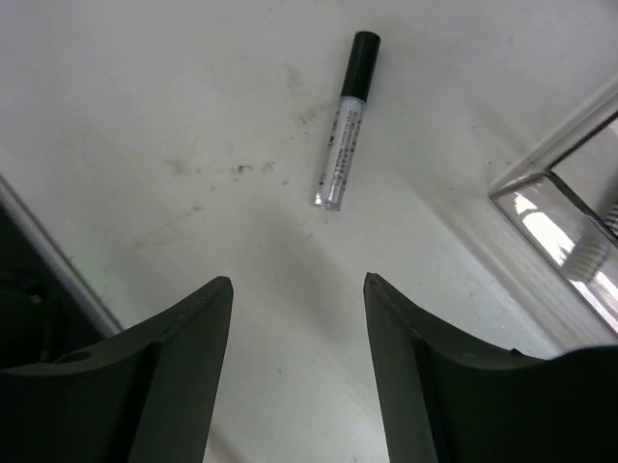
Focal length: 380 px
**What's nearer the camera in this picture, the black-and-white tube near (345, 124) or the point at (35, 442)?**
the point at (35, 442)

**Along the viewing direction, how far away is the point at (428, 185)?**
about 191 mm

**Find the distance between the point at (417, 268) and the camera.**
about 190 mm

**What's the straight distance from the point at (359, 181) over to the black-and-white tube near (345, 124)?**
about 30 mm

